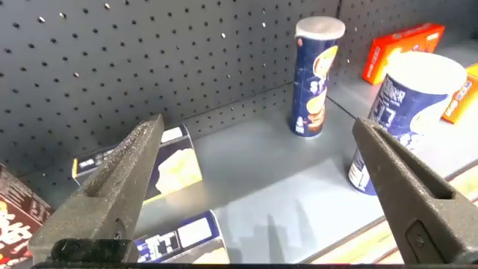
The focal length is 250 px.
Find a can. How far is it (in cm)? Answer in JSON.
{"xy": [319, 30], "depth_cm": 34.5}
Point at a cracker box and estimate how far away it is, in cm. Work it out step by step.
Position in the image: (419, 38)
Edges: (364, 68), (438, 24)
Span in the image = √((438 - 364)² + (68 - 24)²) = 86 px
Real span ≈ 19.4 cm
Depth = focal length · real span / span in the image = 250 · 19.4 / 86 = 56.4 cm
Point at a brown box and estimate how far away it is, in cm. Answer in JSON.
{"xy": [25, 211], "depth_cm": 29.6}
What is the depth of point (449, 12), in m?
0.61
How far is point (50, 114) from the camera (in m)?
0.35
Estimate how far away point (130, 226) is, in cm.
8.8
